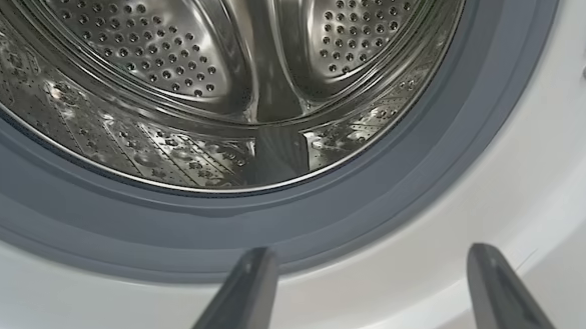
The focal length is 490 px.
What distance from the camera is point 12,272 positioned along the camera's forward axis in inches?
10.97

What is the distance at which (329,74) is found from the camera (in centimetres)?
54.1

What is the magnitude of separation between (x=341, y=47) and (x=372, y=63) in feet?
0.123

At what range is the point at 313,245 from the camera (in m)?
0.284

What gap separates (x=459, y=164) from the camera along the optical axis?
10.04 inches

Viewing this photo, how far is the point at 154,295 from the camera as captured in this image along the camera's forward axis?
0.298 metres

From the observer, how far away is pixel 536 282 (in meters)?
0.287

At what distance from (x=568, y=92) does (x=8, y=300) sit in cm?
32.4

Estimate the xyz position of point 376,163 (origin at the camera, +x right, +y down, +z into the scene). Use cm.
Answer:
(5.1, 0.0, 29.1)

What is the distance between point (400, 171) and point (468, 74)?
65 mm

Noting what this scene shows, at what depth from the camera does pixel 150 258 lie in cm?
28.2

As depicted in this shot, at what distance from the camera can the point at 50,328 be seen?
0.999ft

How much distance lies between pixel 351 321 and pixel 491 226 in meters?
0.113

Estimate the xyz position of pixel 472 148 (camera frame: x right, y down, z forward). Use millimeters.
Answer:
(96, -8, 249)

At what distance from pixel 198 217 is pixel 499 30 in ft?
0.672

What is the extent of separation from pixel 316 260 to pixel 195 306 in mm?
79

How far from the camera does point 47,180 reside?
288 millimetres

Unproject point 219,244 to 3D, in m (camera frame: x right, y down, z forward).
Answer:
(-0.041, 0.047, 0.290)
